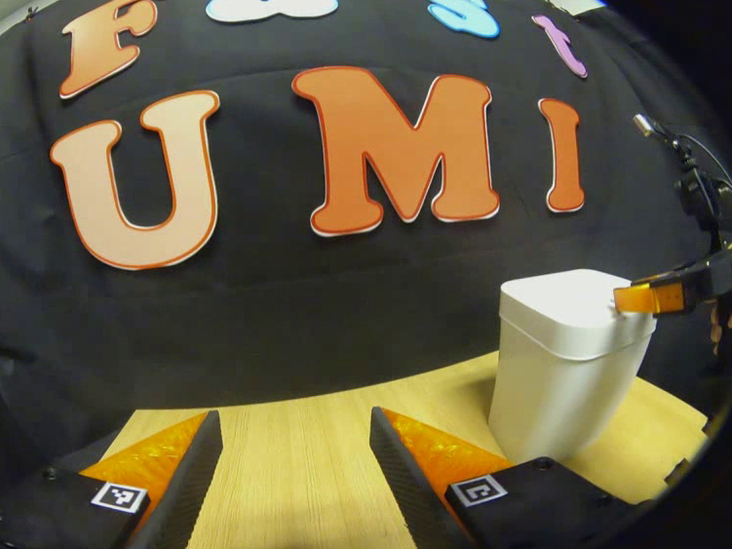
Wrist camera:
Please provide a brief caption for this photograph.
Robot gripper facing a lettered black backdrop
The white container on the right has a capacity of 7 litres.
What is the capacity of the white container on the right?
7 litres
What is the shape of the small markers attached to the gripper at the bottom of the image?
The markers are square in outline.
whats closer to the camera the spot at pixel (68, 473) or the black cloth wall located at (271, 332)
spot at pixel (68, 473)
Which object, the spot at pixel (277, 371) or the desk located at (299, 507), has more distance to the camera?
spot at pixel (277, 371)
How far off is the spot at pixel (188, 444) from whoever took this picture? Answer in centimeters.
8.9
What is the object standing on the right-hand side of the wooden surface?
A white bin
